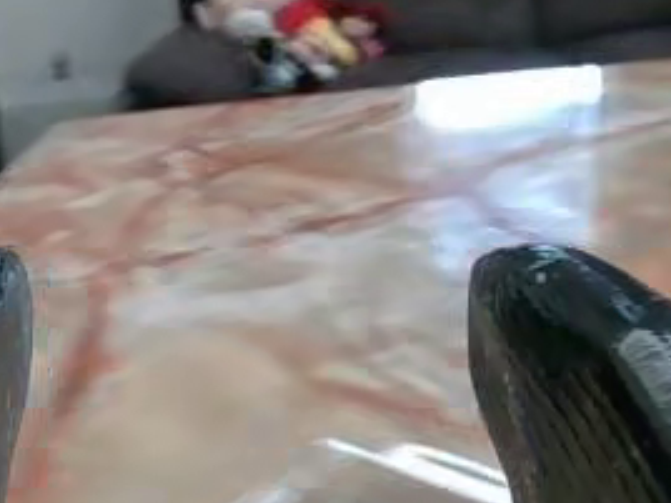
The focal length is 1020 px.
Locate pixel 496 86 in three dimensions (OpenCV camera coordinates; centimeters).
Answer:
(14.0, -14.8, 92.8)

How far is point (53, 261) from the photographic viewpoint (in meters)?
0.62

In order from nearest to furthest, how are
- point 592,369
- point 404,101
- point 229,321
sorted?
point 592,369
point 229,321
point 404,101

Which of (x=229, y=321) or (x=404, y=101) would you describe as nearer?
(x=229, y=321)

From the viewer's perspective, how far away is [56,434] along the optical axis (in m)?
0.43

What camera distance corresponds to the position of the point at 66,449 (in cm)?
42.4

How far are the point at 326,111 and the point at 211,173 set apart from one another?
172mm

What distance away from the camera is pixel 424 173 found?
2.363ft

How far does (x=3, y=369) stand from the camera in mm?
87

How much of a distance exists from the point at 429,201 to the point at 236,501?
323 mm

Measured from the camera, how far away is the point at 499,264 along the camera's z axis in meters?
0.10

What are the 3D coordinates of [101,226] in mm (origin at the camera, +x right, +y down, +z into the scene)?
(-159, -17, 674)

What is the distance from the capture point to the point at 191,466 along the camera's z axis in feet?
1.33

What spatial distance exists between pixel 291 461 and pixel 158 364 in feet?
0.37

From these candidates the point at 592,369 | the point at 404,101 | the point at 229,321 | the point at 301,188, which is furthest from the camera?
the point at 404,101

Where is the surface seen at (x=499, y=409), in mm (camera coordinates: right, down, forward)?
(15, 15, 100)

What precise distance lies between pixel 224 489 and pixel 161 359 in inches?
4.63

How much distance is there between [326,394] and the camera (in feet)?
1.49

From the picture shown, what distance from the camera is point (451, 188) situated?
0.68 m

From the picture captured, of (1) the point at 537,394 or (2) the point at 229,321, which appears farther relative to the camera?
(2) the point at 229,321

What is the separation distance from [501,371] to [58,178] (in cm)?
73.7

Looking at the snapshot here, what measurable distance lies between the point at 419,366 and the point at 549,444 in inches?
15.24
